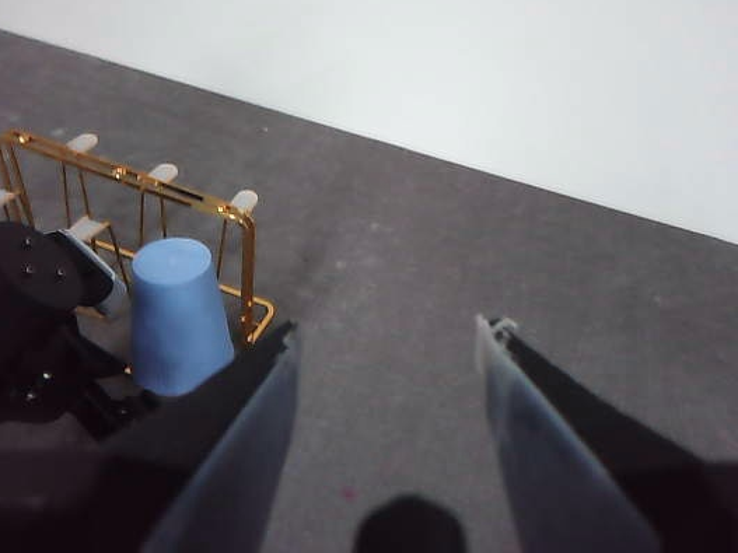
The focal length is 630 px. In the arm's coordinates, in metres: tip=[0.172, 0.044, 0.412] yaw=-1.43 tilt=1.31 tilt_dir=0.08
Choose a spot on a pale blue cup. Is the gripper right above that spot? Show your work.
Pale blue cup: at (181, 328)
Going straight down, the gripper lands: below the image
Error right in the image ≈ -0.109 m
Error up in the image ≈ 0.252 m
Image right, in the arm's axes = (cos(yaw), sin(yaw)) = (cos(-1.43), sin(-1.43)) = (0.140, -0.990)
Image up, in the arm's axes = (-sin(yaw), cos(yaw)) = (0.990, 0.140)
Move = error right × image right + error up × image up = -0.109 × (0.140, -0.990) + 0.252 × (0.990, 0.140) = (0.234, 0.143) m
Target = tip + move = (0.172, 0.044) + (0.234, 0.143) = (0.406, 0.187) m
Length of the move = √(0.234² + 0.143²) = 0.274 m
Lined up (within 0.02 m)? 0.274 ≥ 0.02, so no
